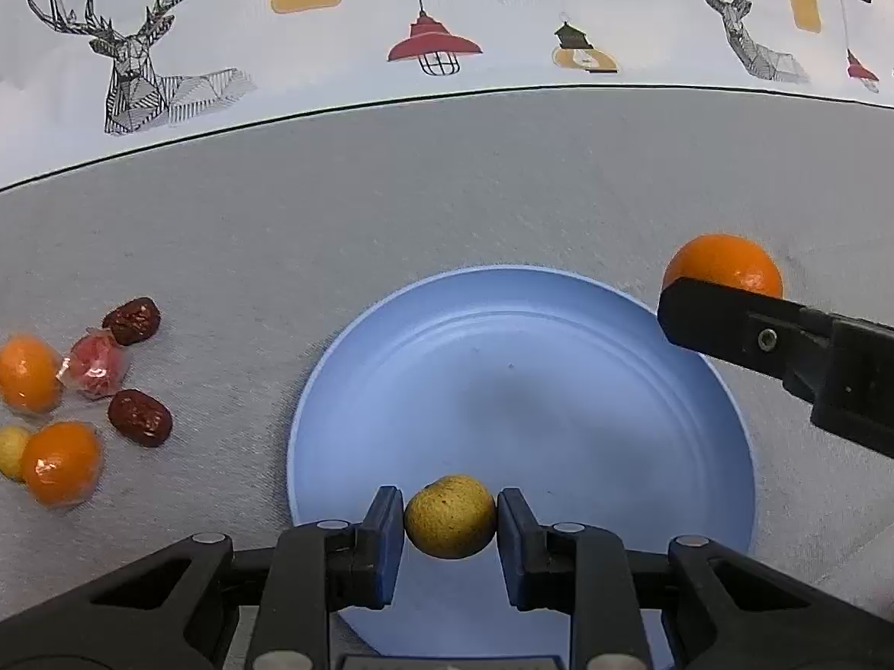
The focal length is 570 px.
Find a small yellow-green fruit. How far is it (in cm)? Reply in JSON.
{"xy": [451, 516], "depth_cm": 13.5}
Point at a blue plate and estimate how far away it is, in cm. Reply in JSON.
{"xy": [539, 382], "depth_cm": 26.9}
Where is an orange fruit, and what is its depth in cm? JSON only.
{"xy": [60, 461], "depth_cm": 20.1}
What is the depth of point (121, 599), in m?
0.07
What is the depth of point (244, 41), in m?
0.40
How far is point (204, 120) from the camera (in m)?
0.37
